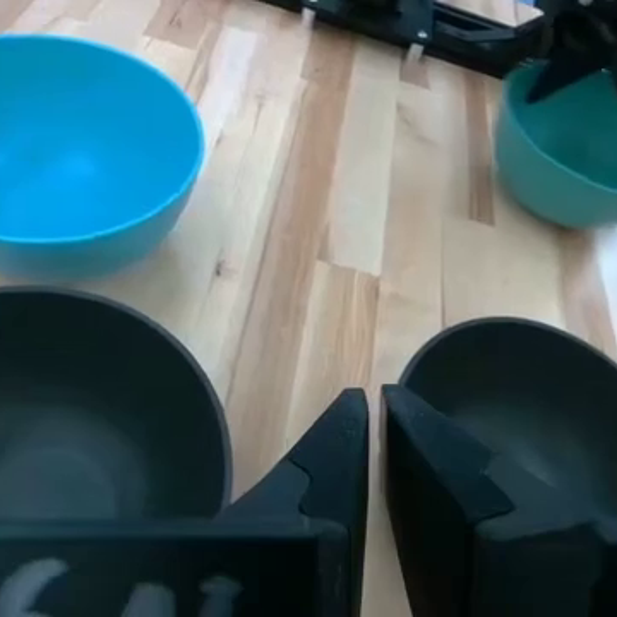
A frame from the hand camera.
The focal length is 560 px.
[request] How much more forward travel do the fingers need to be level with the blue bowl at <33, 134>? No need to be exact.
[reply] 24 centimetres
[request] In the image from the wrist camera, what shift lines the gripper up on the teal-green bowl at <593, 160>? No need to be exact.
[reply] 22 centimetres to the right; 2 centimetres up
[request] Given the gripper's current pointing direction, how far ahead of the fingertips is the black bowl at <525, 386>? No need to be exact.
[reply] 17 centimetres
[request] left/right distance from the fingertips to the black bowl at <525, 386>
No need to be exact.
[reply] 10 centimetres to the right
[request] Where does the blue bowl at <33, 134> sit laterally compared with the fingertips? No need to be exact.
[reply] 18 centimetres to the left
